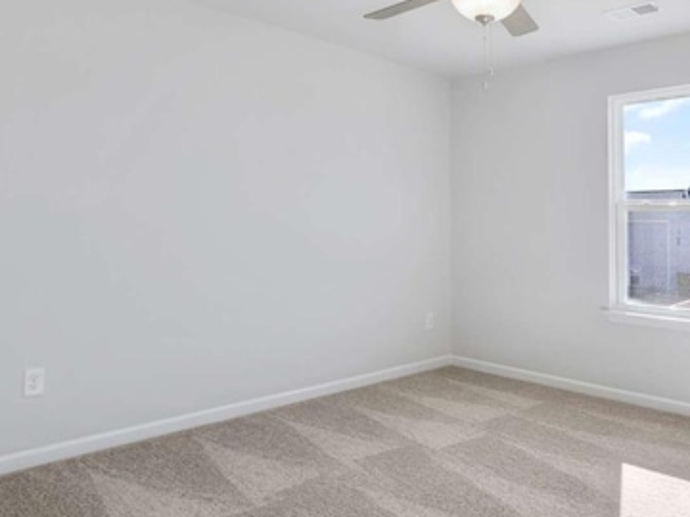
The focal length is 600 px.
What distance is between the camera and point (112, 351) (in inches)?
128

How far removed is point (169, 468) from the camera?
294 cm

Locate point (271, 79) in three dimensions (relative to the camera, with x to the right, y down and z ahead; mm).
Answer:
(-432, -1096, 3784)

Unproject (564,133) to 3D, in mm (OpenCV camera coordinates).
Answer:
(1540, -881, 4027)

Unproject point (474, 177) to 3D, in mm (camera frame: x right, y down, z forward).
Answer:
(1040, -649, 4672)

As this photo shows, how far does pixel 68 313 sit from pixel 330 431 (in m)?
1.47

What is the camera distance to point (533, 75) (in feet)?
13.8

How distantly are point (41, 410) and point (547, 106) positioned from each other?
3564 mm

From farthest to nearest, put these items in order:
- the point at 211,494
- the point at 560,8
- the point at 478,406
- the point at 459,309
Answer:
1. the point at 459,309
2. the point at 478,406
3. the point at 560,8
4. the point at 211,494

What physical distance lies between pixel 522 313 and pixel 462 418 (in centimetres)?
117

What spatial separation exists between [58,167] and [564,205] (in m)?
3.05

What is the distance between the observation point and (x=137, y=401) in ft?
11.0

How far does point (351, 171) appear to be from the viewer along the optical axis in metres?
4.21

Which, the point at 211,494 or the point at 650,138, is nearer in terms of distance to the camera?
the point at 211,494

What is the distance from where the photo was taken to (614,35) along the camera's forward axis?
3507 mm

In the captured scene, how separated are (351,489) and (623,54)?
3123 millimetres

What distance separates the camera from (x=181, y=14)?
3425 millimetres

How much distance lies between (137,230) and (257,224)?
0.71 metres

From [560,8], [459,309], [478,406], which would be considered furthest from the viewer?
[459,309]

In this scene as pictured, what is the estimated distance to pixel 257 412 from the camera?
12.3 feet

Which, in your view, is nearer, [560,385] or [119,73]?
[119,73]

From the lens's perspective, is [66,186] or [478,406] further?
[478,406]

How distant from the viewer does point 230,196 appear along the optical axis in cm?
364
